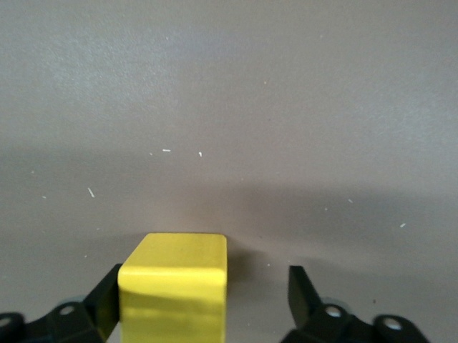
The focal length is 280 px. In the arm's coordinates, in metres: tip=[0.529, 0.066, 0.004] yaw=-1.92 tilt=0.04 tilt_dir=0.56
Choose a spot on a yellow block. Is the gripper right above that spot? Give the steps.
Yellow block: at (175, 286)
Going straight down, the gripper lands at: (212, 273)
Offset right in the image ≈ -0.014 m
Offset up in the image ≈ 0.011 m, after correcting for the viewing angle (in raw pixels, the point is below the landing spot)
Image right, in the arm's axes = (cos(yaw), sin(yaw)) = (cos(-1.92), sin(-1.92)) = (-0.342, -0.940)
Image up, in the arm's axes = (-sin(yaw), cos(yaw)) = (0.940, -0.342)
Move = offset right * image right + offset up * image up = -0.014 * (-0.342, -0.940) + 0.011 * (0.940, -0.342) = (0.015, 0.009) m
Goal = tip + move = (0.529, 0.066) + (0.015, 0.009) = (0.544, 0.075) m
Length of the move = sqrt(0.015^2 + 0.009^2) = 0.017 m
Lined up (within 0.02 m)? 0.017 < 0.02, so yes
